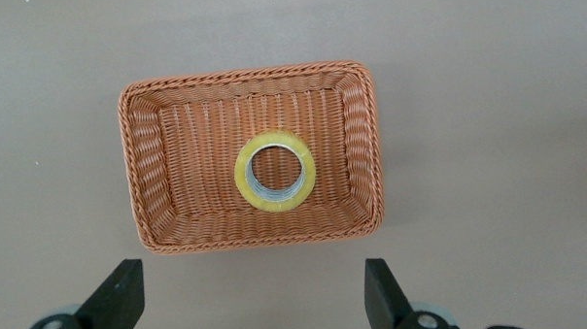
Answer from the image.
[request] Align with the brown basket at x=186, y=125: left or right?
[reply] left
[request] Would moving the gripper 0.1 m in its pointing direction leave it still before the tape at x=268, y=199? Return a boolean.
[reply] True
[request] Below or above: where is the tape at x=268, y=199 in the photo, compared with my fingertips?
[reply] Above
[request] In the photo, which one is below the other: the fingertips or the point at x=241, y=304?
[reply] The point at x=241, y=304
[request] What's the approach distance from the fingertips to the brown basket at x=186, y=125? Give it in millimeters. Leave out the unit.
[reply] 400
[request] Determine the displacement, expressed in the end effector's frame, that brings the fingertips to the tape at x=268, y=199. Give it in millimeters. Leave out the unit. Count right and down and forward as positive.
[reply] -5, 71, 352
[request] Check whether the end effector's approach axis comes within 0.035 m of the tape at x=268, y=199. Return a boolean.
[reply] False
